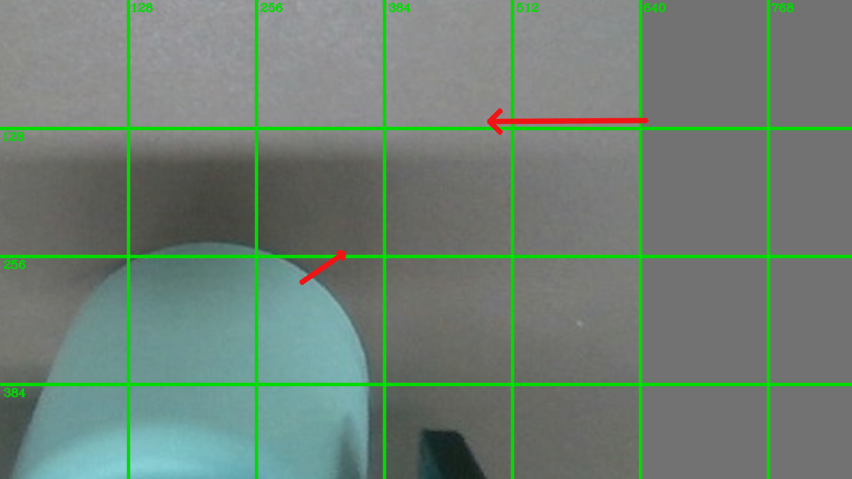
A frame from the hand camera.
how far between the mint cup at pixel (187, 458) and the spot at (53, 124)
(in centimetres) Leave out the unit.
10
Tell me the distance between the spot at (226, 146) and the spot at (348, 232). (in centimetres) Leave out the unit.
3
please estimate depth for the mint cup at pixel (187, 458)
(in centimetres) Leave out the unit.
12
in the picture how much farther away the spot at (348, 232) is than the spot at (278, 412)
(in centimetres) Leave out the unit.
6
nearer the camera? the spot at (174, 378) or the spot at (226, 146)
spot at (174, 378)
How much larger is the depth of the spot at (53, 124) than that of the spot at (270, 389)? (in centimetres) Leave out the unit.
5
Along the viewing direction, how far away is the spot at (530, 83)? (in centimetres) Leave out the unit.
19
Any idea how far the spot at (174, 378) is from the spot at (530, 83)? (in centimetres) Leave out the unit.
11
